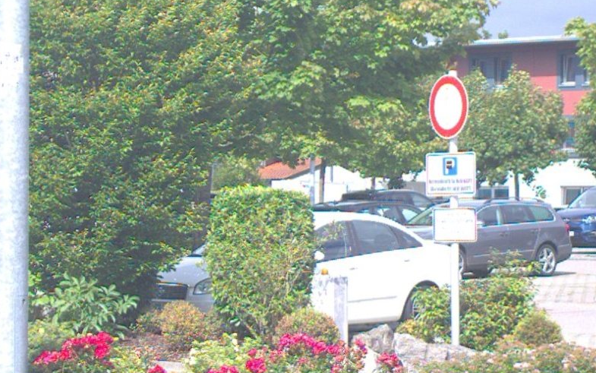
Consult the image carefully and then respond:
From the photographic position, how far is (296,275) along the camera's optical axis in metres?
25.3

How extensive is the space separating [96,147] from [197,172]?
4.43 feet

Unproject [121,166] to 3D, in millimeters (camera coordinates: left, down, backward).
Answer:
(1791, -199, -26302)

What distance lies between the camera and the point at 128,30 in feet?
86.1

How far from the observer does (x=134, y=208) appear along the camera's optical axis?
86.7 feet

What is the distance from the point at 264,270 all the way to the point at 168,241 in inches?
90.6

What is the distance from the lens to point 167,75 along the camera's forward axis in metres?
26.5

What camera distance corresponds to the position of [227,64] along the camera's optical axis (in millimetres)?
27150

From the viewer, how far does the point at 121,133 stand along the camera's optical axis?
2633cm

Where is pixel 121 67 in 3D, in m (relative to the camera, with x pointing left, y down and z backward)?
(1.80, -1.20, -26.43)

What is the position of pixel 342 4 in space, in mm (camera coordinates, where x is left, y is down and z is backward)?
(-512, -2047, -29625)

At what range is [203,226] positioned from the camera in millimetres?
26793

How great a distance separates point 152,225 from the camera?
26.6 metres

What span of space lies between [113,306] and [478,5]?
23.2 ft

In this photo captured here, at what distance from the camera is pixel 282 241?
84.2 ft

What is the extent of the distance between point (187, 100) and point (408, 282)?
4671mm

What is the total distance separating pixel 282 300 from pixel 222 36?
3.52m
